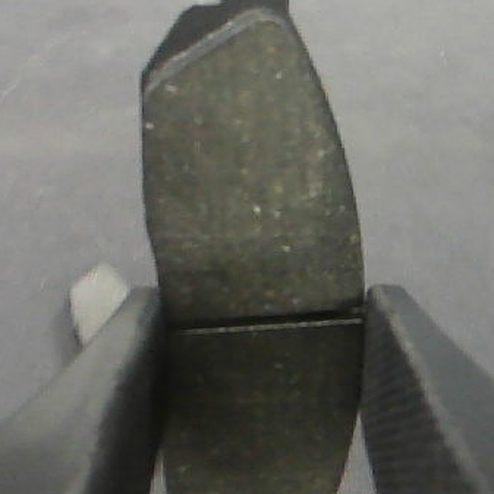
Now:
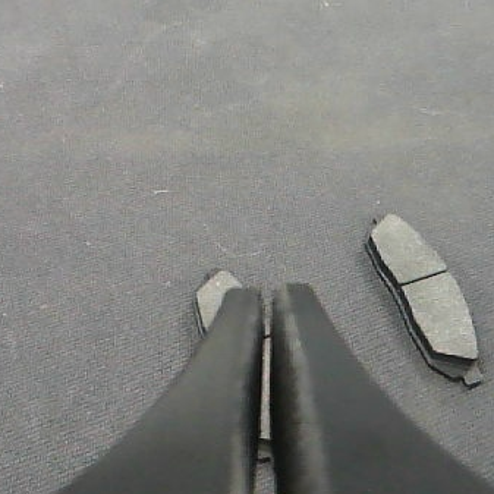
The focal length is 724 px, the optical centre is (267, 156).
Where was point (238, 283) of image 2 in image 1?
[117, 279]
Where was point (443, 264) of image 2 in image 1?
hidden
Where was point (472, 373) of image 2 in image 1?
hidden
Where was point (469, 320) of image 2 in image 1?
hidden
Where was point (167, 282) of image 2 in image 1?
[42, 279]
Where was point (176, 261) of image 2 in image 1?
[54, 258]
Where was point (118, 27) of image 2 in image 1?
[18, 36]
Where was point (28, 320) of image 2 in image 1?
out of view
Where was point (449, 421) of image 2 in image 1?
hidden
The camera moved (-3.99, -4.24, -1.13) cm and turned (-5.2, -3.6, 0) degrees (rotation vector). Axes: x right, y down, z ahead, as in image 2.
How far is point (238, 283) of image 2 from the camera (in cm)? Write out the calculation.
Same point in image 1: (117, 279)
Lens distortion: small
With the camera's turn undone = (117, 279) rotated by (5.2, 3.6, 0) degrees = (165, 211)
Disparity in x = 165 - 238 = -73 px
Pixels from centre = 165 - 267 = -102 px
Depth = (focal length * move right - pixels from centre * move ahead) / disparity = (724 * (-3.99) - (-102) * (-1.13)) / (-73) = (-2888.76 - 115.26) / (-73) = -3004.02 / (-73) = 41.2 cm
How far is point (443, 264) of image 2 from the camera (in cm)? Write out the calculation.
Same point in image 1: hidden, so can't triangulate
Depth: about 42.3 cm
